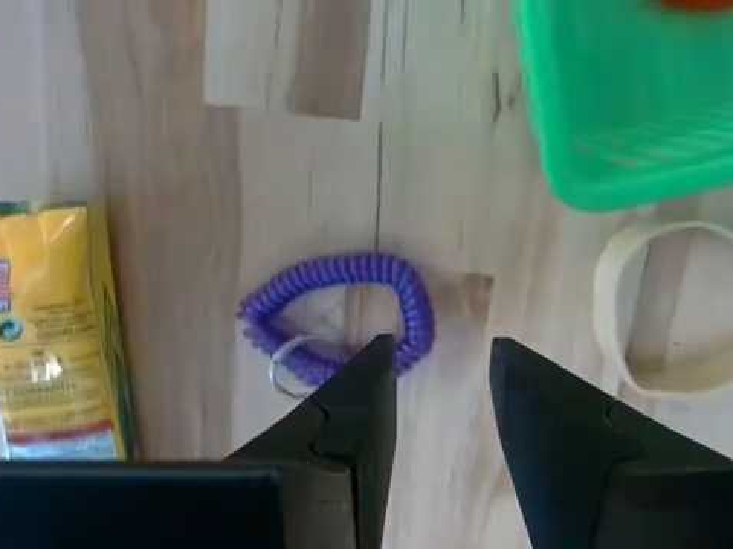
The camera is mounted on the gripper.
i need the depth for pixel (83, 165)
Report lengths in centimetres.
roughly 14.6 cm
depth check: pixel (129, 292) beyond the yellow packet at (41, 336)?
yes
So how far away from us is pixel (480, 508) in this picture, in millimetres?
roughly 160 mm
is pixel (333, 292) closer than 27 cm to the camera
yes
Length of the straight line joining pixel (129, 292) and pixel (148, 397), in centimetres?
roughly 3.4 cm
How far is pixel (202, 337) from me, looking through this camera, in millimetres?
roughly 154 mm
